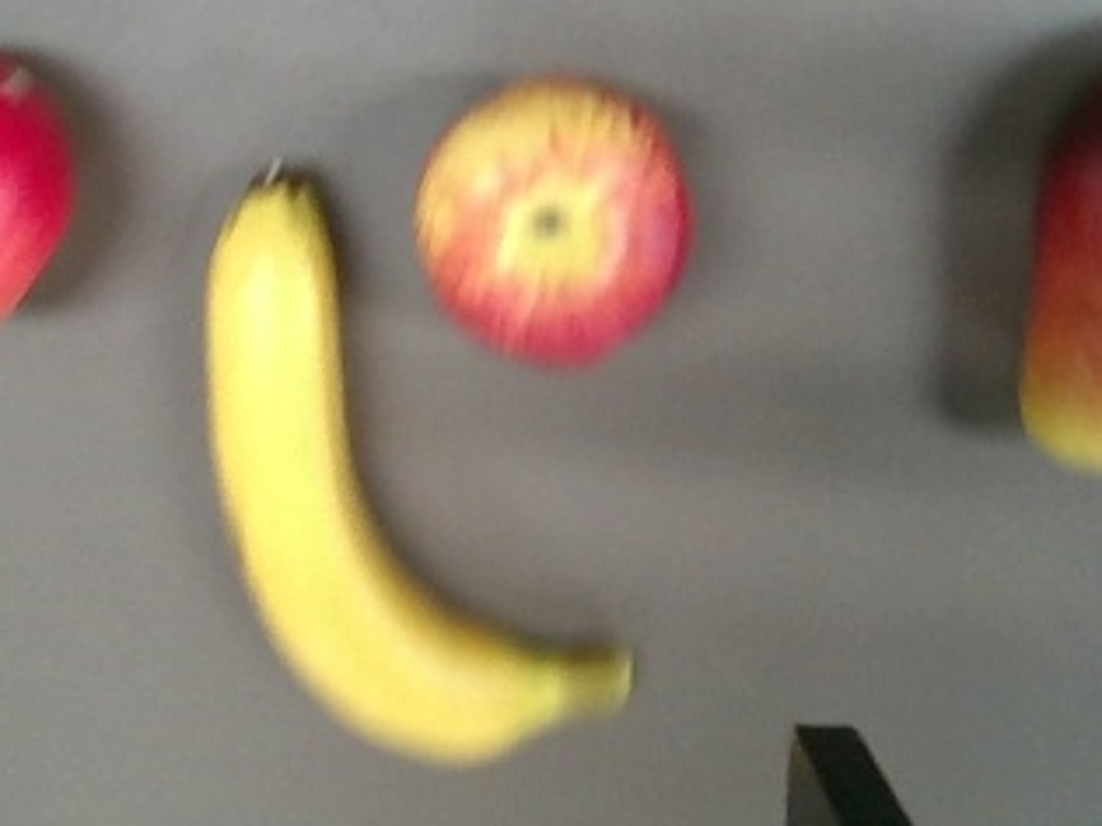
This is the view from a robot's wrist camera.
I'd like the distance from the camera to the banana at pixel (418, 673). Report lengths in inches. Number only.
15.6
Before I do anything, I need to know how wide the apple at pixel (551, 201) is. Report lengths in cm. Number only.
7.2
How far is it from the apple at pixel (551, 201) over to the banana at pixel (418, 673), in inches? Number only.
6.0
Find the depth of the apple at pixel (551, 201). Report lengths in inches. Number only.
13.2
